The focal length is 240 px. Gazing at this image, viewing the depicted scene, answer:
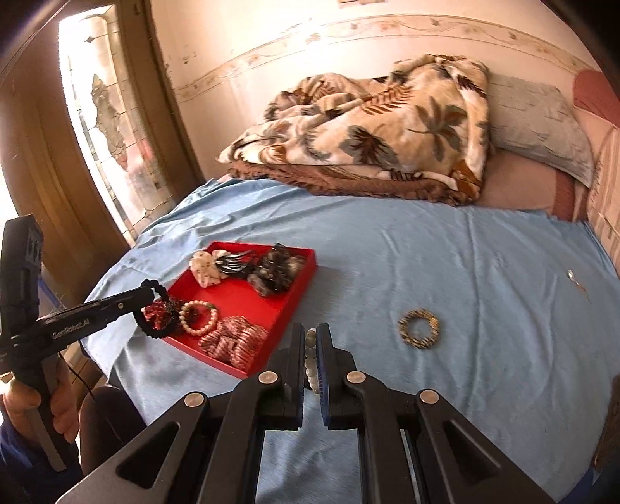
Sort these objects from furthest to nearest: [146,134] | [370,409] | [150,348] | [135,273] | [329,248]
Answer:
[146,134]
[135,273]
[329,248]
[150,348]
[370,409]

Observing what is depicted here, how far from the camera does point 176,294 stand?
0.401 meters

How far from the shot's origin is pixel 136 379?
281 mm

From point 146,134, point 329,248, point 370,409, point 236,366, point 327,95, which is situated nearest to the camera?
point 370,409

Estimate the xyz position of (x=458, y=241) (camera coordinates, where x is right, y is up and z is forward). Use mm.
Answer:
(294, 51, 387)

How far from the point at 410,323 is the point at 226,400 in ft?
0.926

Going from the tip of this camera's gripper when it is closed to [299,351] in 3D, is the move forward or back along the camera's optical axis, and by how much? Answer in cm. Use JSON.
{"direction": "back", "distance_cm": 3.4}

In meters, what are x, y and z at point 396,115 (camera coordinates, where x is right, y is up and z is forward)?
(0.211, 0.352, 0.437)

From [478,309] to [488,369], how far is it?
98 millimetres

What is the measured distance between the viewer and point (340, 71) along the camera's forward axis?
652 mm

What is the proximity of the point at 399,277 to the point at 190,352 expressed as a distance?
33.9 centimetres

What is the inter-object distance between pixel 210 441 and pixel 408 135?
1.926ft

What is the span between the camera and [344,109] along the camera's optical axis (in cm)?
55.3

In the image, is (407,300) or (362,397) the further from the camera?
(407,300)

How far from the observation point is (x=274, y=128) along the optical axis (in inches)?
26.51

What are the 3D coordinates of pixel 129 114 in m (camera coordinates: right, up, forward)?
(-0.868, 0.757, 0.739)

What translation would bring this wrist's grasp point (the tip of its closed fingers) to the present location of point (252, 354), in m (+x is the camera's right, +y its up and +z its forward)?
(-0.067, -0.070, 0.146)

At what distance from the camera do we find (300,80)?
73.8cm

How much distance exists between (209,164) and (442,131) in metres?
1.233

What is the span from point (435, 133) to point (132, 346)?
743 millimetres

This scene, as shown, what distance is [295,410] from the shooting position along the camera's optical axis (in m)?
0.066

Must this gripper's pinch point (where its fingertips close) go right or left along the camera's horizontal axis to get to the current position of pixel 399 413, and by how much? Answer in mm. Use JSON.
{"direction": "right", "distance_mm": 30}

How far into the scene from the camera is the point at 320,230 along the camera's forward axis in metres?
0.504

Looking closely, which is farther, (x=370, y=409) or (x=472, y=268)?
(x=472, y=268)

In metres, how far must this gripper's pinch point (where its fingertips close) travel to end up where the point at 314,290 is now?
0.246

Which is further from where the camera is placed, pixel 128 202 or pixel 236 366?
pixel 128 202

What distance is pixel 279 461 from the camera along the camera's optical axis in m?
0.186
